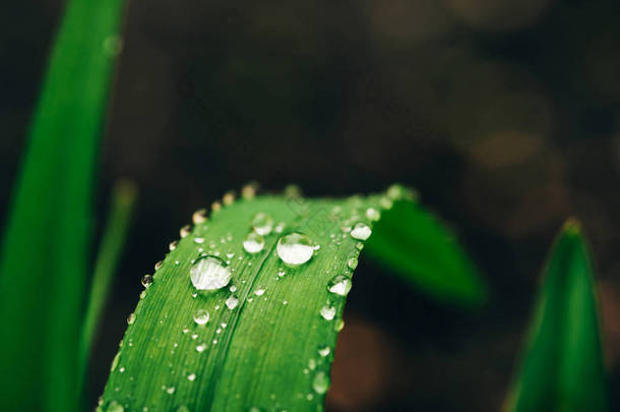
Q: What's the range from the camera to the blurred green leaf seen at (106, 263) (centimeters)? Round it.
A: 10 cm
